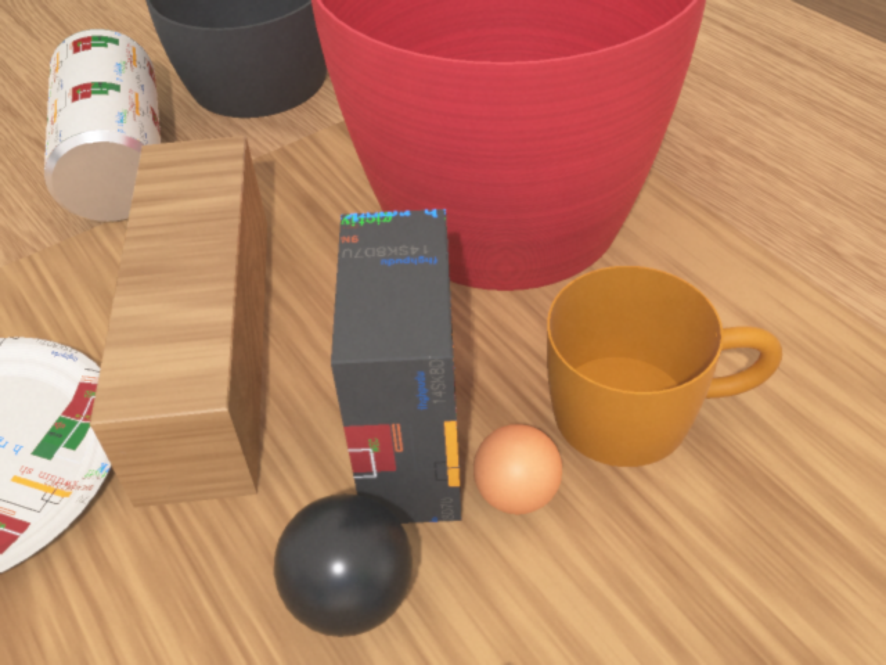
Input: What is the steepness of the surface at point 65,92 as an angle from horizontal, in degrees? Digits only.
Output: 25
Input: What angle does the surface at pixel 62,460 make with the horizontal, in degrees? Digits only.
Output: 0
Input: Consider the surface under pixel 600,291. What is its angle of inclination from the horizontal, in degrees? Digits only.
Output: 88
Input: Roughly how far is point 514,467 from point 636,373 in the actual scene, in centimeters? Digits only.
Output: 10.8
